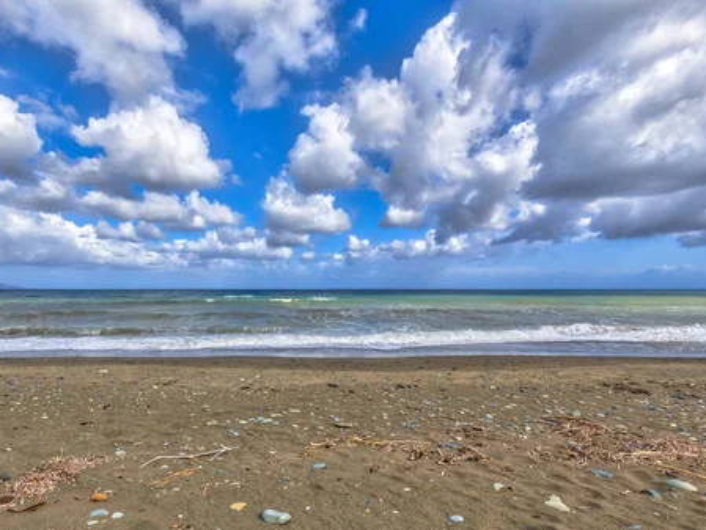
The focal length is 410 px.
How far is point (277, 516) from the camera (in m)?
3.202
